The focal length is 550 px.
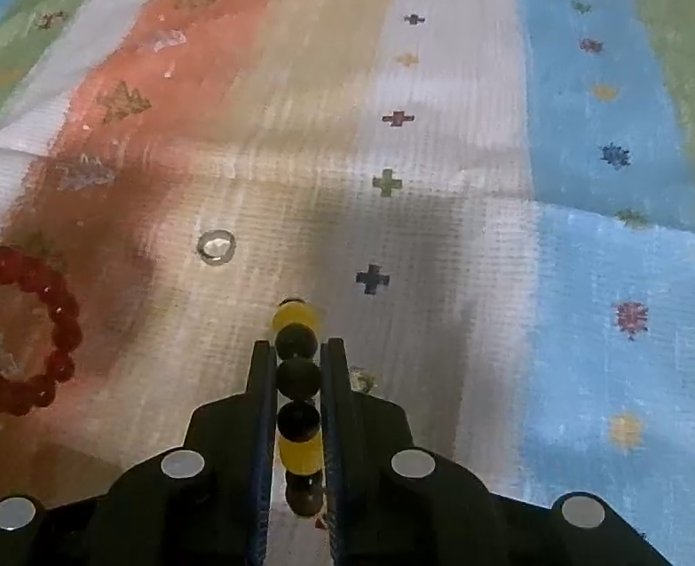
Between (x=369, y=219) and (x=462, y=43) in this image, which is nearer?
(x=369, y=219)

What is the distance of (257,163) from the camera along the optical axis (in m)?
0.320

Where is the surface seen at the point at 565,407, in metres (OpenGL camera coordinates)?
(0.105, -0.061, -0.244)

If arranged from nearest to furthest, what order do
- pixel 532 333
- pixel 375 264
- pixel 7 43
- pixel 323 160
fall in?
pixel 532 333, pixel 375 264, pixel 323 160, pixel 7 43

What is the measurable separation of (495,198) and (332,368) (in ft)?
0.690

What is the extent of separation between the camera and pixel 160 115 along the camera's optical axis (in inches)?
13.54

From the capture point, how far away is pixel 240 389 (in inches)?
10.06

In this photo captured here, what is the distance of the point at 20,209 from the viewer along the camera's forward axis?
306 mm

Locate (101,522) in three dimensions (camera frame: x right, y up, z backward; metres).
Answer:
(-0.033, -0.034, -0.064)

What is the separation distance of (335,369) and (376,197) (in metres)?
0.203

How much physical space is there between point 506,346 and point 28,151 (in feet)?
1.091

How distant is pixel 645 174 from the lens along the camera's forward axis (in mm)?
307

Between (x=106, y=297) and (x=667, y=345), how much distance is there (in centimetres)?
30.5

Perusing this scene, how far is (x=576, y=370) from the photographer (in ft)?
0.826

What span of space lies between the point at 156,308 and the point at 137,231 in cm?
5.3

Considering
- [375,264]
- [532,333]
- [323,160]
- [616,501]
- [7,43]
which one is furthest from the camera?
[7,43]

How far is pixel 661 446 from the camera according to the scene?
23.2 centimetres

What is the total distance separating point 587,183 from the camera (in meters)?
0.306

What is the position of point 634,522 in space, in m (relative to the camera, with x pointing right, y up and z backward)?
(0.135, -0.114, -0.214)

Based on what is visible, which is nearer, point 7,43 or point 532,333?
point 532,333

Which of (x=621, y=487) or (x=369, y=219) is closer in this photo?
(x=621, y=487)

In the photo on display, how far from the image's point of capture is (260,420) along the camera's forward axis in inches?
3.67

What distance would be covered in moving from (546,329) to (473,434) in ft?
0.214
